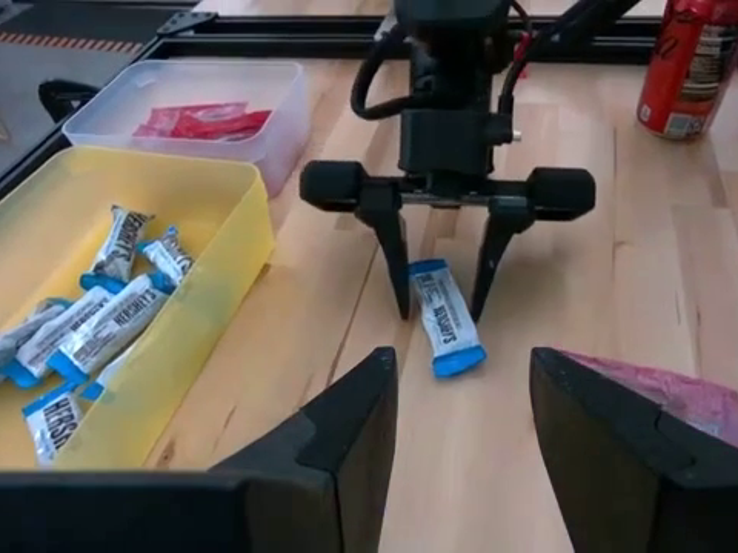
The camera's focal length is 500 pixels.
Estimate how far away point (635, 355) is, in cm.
31.1
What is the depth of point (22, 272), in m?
0.380
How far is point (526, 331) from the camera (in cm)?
32.9
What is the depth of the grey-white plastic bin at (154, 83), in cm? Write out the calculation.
Physical size ≈ 19.5 cm
Edge pixels: (109, 84), (306, 135)
Size in pixels = √((306 − 109)² + (135 − 84)²) = 203 px
Distance = focal length × physical size ÷ size in pixels = 500 × 19.5 ÷ 203 = 48.0 cm
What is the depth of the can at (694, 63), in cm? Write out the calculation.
Physical size ≈ 6.3 cm
Edge pixels: (654, 51), (732, 75)
Size in pixels = √((732 − 654)² + (75 − 51)²) = 82 px
Distance = focal length × physical size ÷ size in pixels = 500 × 6.3 ÷ 82 = 38.4 cm
